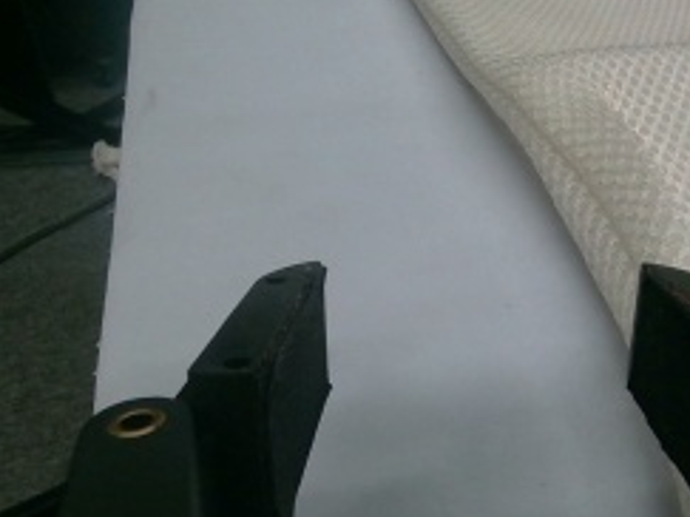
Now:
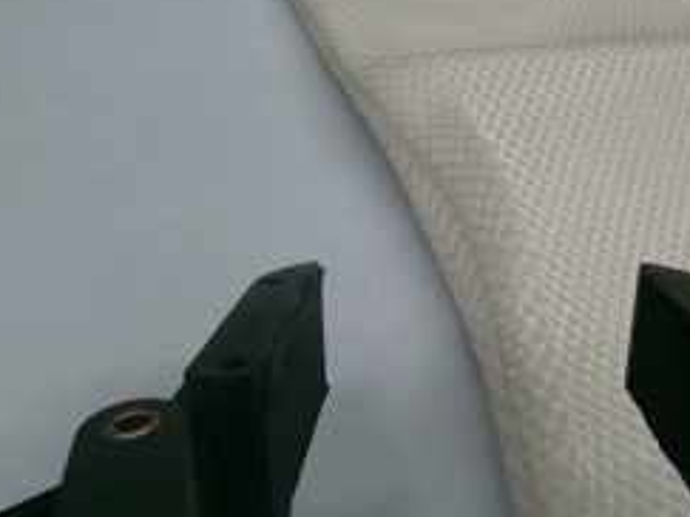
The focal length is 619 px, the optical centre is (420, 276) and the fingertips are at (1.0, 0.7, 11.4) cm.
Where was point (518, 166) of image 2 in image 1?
[664, 161]
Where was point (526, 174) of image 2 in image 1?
[673, 170]
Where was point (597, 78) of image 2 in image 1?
out of view
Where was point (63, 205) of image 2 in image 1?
[215, 197]
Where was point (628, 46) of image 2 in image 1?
out of view
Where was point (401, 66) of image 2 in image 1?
[541, 64]
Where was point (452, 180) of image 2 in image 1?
[600, 173]
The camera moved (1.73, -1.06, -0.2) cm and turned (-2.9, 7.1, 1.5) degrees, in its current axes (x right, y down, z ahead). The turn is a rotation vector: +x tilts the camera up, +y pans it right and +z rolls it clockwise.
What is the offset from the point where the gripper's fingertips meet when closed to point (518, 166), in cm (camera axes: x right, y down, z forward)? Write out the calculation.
In image 1: (664, 161)
Lens distortion: small
With the camera's turn undone = (664, 161) rotated by (2.9, -7.1, -1.5) degrees = (578, 128)
Disparity in x = 578 − 518 = 60 px
Pixels from centre = 578 − 420 = 158 px
Depth = (focal length × move right − pixels from centre × move ahead) ÷ disparity = (619 × 1.73 − 158 × (-0.2)) ÷ 60 = (1070.87 − (-31.6)) ÷ 60 = 1102.47 ÷ 60 = 18.4 cm
Right of the camera = (x − centre x) × depth ÷ focal length = (518 − 420) × 18.4 ÷ 619 = 2.9 cm
Down from the camera = (y − centre y) × depth ÷ focal length = (166 − 276) × 18.4 ÷ 619 = -3.3 cm
From the fingertips = (right, down, depth) − fingertips = (2.9, -3.3, 18.4) − (1.0, 0.7, 11.4) = (1.9, -4.0, 7.0) cm
Between the fingers? no
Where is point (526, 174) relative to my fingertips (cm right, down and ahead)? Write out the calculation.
In image 1: (673, 170)
Lens distortion: small
With the camera's turn undone = (673, 170) rotated by (2.9, -7.1, -1.5) degrees = (586, 137)
Disparity in x = 586 − 526 = 60 px
Pixels from centre = 586 − 420 = 166 px
Depth = (focal length × move right − pixels from centre × move ahead) ÷ disparity = (619 × 1.73 − 166 × (-0.2)) ÷ 60 = (1070.87 − (-33.2)) ÷ 60 = 1104.07 ÷ 60 = 18.4 cm
Right of the camera = (x − centre x) × depth ÷ focal length = (526 − 420) × 18.4 ÷ 619 = 3.2 cm
Down from the camera = (y − centre y) × depth ÷ focal length = (174 − 276) × 18.4 ÷ 619 = -3.0 cm
From the fingertips = (right, down, depth) − fingertips = (3.2, -3.0, 18.4) − (1.0, 0.7, 11.4) = (2.2, -3.7, 7.0) cm
Between the fingers? no
